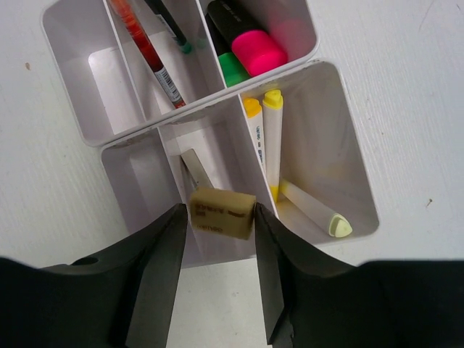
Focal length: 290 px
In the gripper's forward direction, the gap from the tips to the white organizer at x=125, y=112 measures 12.6 cm.
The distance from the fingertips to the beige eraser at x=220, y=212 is 0.8 cm.
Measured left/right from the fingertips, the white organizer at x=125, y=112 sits 9.2 cm to the left.
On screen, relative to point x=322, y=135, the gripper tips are lower.
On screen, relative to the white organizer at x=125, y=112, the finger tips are lower.
